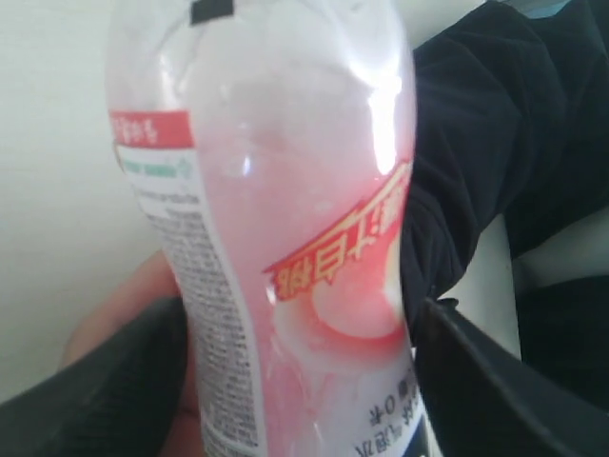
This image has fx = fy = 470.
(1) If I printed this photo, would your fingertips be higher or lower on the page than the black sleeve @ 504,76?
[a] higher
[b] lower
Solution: b
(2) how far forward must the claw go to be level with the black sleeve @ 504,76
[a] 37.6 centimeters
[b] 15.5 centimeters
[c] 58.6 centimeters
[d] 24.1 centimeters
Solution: d
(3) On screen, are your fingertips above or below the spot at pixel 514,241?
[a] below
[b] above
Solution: a
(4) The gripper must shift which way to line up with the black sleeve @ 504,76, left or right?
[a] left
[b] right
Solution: b
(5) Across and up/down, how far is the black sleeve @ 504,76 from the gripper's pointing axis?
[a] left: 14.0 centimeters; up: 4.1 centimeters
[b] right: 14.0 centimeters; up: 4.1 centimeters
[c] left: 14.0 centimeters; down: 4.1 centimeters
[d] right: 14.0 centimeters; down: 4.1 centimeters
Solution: b
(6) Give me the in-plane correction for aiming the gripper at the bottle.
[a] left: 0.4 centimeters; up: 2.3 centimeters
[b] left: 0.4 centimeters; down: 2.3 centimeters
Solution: a
